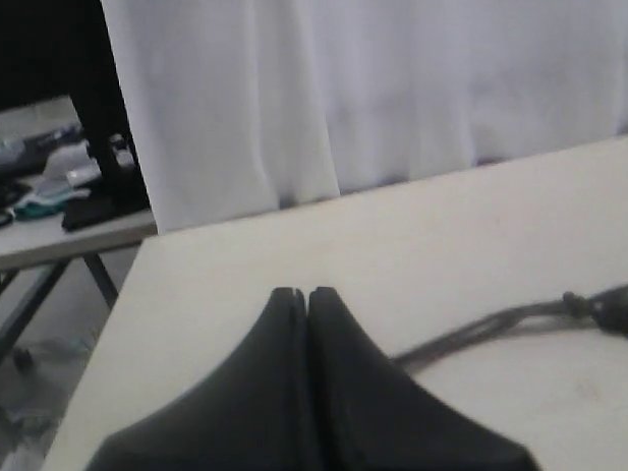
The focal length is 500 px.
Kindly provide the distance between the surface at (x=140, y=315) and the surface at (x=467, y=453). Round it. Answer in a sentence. Taking depth into account, the surface at (x=140, y=315) and the surface at (x=467, y=453) are 54cm apart.
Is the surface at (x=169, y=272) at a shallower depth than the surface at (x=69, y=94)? Yep.
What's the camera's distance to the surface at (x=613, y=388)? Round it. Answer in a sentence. The surface at (x=613, y=388) lies at roughly 36cm from the camera.
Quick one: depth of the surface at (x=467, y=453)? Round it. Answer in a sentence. Looking through the camera, the surface at (x=467, y=453) is about 5cm away.
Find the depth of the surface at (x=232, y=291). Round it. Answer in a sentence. The distance between the camera and the surface at (x=232, y=291) comes out to 56cm.
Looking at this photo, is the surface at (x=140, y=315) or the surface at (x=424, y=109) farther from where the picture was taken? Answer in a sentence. From the camera's viewpoint, the farther of the surface at (x=140, y=315) and the surface at (x=424, y=109) is the surface at (x=424, y=109).
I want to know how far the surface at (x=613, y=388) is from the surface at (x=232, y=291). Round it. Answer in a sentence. The surface at (x=613, y=388) and the surface at (x=232, y=291) sit about 36cm from each other.
